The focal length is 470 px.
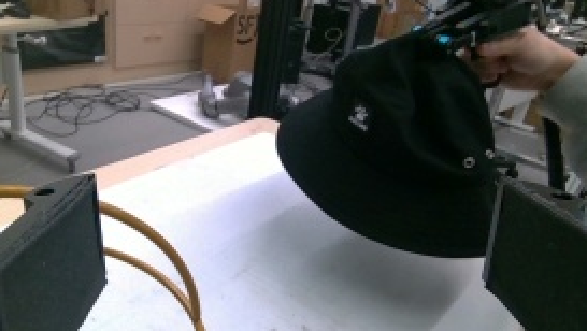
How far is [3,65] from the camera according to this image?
1938 mm

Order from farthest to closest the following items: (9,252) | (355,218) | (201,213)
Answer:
(201,213)
(355,218)
(9,252)

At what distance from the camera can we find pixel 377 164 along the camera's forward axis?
47.6 cm

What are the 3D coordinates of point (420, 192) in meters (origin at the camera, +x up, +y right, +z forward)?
(-0.026, 0.120, 0.459)

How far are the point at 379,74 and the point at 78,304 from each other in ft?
1.423

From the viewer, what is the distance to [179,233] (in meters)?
0.561

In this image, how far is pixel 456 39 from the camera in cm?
49.6

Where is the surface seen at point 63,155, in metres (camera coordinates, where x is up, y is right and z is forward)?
(0.043, -0.994, 1.929)

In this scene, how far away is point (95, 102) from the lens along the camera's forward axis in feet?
9.156

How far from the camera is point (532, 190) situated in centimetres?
9.6

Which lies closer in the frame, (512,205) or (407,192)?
(512,205)

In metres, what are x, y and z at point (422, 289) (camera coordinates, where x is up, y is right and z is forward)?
(-0.142, 0.146, 0.547)

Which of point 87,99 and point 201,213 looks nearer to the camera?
point 201,213

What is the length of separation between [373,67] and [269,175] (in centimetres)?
31.2

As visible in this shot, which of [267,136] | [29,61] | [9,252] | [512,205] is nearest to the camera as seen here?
[9,252]

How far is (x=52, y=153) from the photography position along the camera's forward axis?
1951mm

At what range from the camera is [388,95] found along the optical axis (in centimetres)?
46.4

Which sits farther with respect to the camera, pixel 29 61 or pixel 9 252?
pixel 29 61

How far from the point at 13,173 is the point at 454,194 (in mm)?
1907

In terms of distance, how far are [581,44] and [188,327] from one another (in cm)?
196.7

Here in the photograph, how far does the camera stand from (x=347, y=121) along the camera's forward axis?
1.634 ft

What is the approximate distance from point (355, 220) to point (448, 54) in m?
0.192

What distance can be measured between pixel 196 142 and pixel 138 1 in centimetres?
262.5
